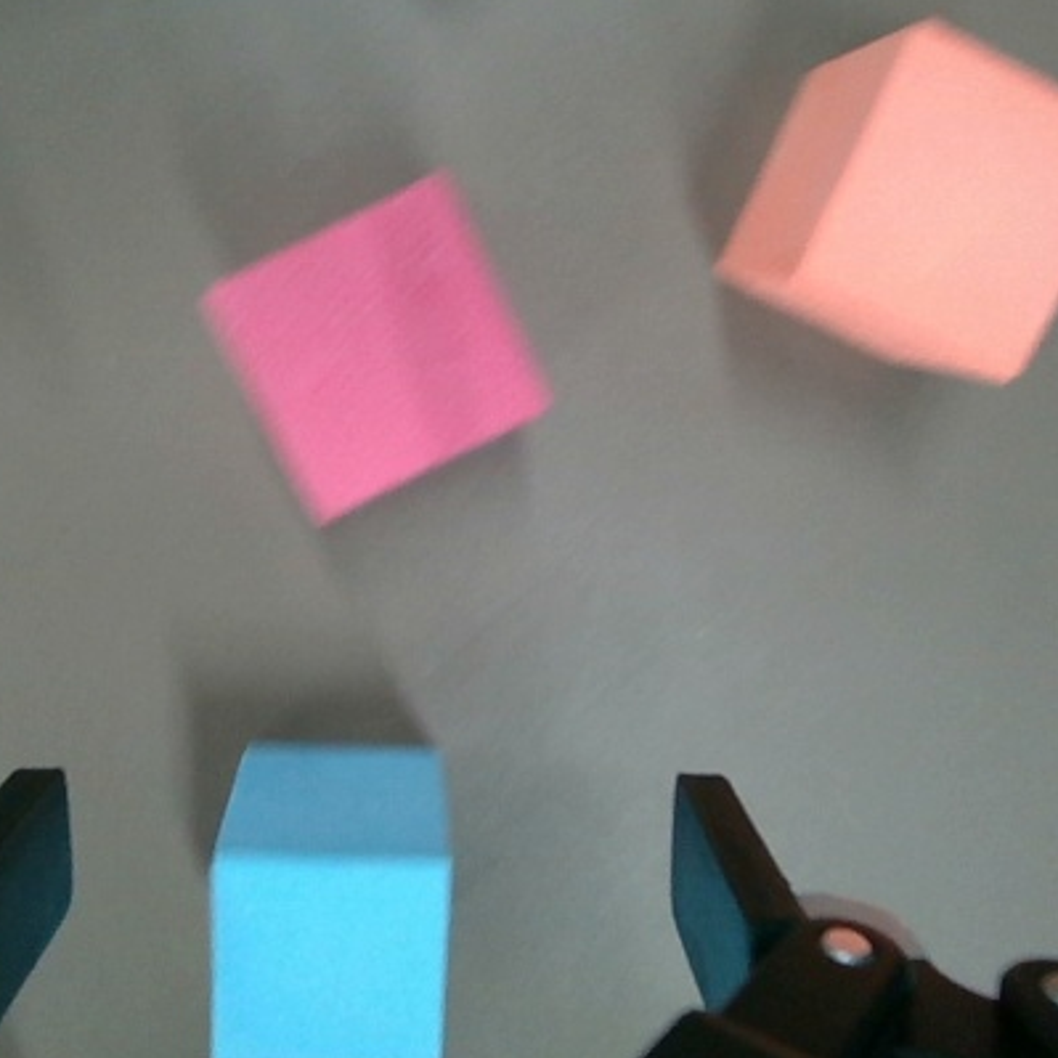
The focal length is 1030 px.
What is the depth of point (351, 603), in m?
0.304
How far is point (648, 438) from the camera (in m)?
0.300
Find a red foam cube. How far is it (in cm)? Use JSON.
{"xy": [375, 343], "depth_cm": 23.2}
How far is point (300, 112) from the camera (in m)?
0.280
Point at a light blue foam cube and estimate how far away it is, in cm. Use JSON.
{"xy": [332, 902], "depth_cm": 25.4}
